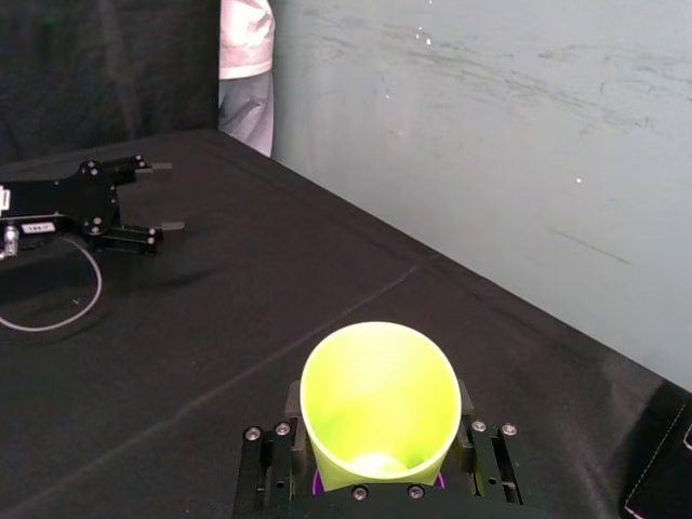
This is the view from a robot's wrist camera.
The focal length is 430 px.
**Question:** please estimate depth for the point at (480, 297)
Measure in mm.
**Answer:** 451 millimeters

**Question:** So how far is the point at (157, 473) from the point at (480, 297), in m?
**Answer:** 0.333 meters

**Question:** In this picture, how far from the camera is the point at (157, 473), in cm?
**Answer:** 28.5 centimeters

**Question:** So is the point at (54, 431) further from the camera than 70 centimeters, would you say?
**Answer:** no

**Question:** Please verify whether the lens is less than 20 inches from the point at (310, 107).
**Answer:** no

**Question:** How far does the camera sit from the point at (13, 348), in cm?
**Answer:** 36.3 centimeters

